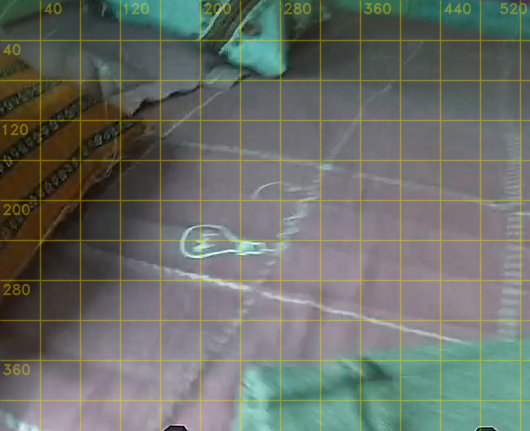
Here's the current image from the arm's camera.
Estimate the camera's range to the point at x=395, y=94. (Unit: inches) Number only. 24.9
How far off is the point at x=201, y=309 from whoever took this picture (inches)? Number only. 12.4
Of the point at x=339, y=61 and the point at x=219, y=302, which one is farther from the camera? point at x=339, y=61
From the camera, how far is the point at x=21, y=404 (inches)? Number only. 9.7
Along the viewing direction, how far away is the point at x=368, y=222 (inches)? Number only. 15.2
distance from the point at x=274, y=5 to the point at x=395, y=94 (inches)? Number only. 8.1
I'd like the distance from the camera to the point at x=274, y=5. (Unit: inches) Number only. 27.9
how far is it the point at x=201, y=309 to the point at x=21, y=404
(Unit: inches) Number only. 4.4
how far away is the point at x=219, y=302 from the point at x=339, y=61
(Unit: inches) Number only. 20.4
